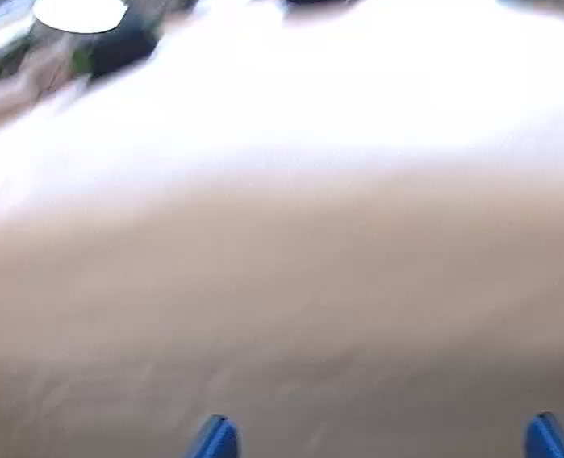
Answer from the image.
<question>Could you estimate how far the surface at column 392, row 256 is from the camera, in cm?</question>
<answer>12.8cm.</answer>
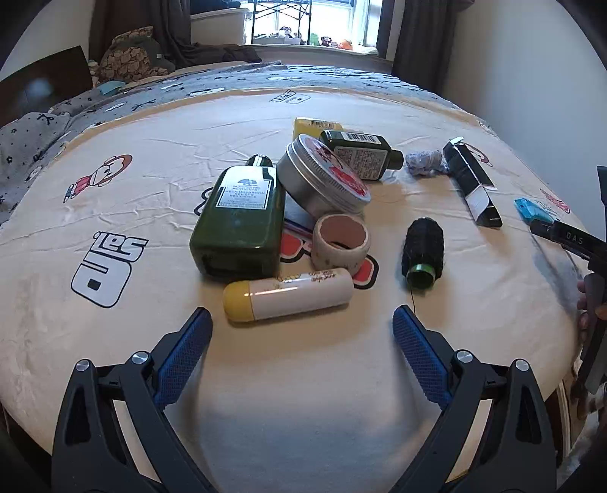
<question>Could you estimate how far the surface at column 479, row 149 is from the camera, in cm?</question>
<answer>34.7cm.</answer>
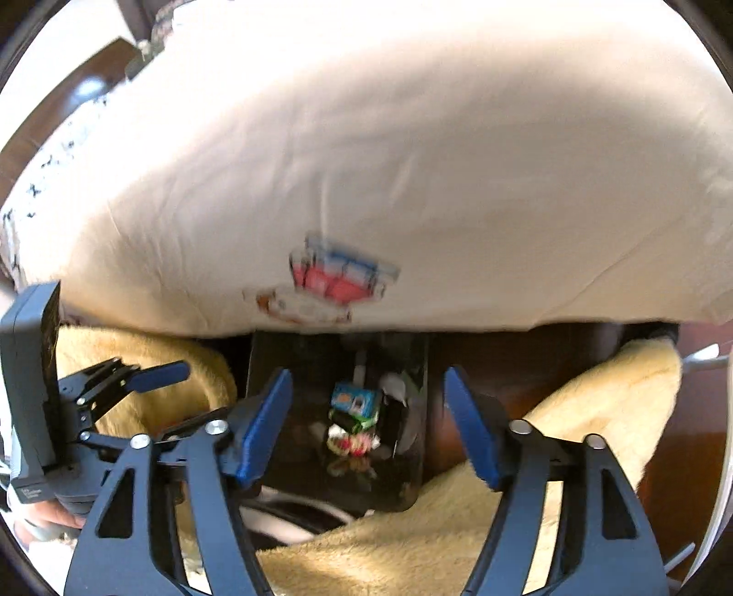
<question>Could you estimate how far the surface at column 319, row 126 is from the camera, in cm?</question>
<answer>7.6cm.</answer>
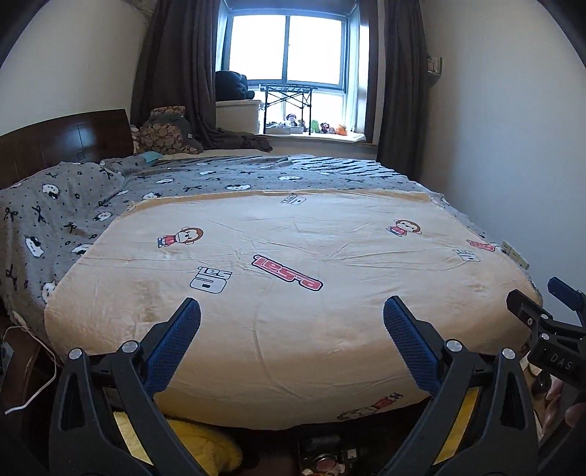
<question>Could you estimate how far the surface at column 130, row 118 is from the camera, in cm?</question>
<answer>134.8cm.</answer>
